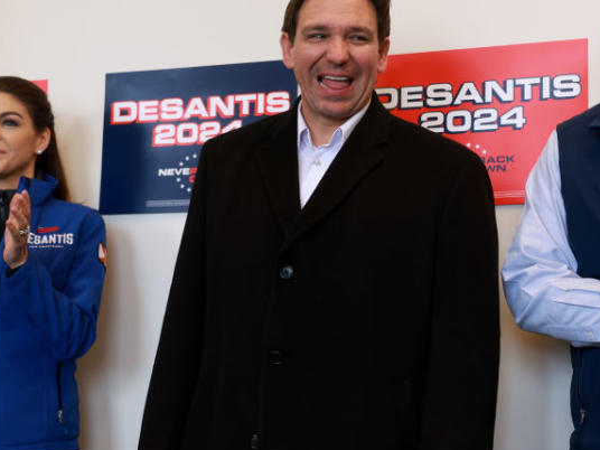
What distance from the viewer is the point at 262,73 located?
9.82ft

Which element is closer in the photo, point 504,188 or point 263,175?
point 263,175

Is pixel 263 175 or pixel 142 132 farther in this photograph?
pixel 142 132

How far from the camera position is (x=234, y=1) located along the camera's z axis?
10.1 feet

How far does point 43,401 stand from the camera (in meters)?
2.63

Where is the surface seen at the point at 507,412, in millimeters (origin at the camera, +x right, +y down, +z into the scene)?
(551, 497, 2605)

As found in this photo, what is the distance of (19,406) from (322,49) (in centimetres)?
122

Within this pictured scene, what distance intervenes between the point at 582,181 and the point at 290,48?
0.77 m

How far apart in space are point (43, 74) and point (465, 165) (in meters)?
1.68

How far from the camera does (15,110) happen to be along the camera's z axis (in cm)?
292

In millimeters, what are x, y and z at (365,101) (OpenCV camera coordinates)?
(156, -294, 2339)

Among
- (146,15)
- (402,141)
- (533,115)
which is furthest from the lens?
(146,15)

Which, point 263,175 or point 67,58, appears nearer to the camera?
point 263,175

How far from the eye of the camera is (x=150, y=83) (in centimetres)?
312

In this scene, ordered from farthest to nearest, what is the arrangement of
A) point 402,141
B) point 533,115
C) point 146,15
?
point 146,15
point 533,115
point 402,141

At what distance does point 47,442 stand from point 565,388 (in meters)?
1.36

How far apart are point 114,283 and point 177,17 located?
87 centimetres

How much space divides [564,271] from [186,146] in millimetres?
1330

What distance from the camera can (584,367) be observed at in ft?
7.00

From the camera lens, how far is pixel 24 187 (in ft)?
9.24

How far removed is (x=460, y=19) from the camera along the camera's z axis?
2.81 m

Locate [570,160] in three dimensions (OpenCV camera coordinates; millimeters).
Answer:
(620, -148, 2252)

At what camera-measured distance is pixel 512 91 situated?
2713 millimetres
